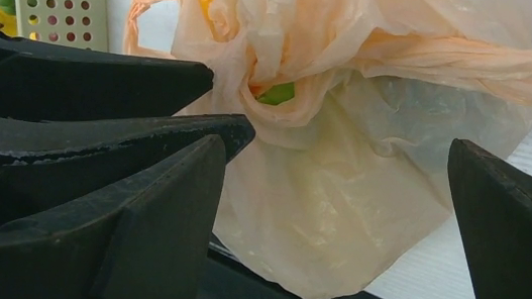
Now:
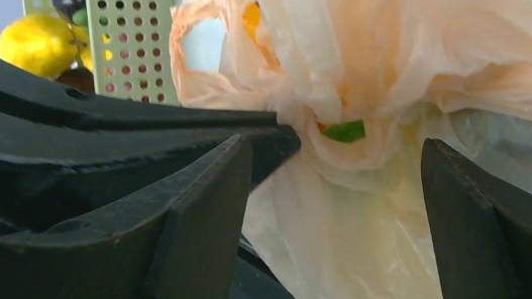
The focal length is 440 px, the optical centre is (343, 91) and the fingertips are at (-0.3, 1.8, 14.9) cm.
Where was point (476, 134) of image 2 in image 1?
[397, 95]
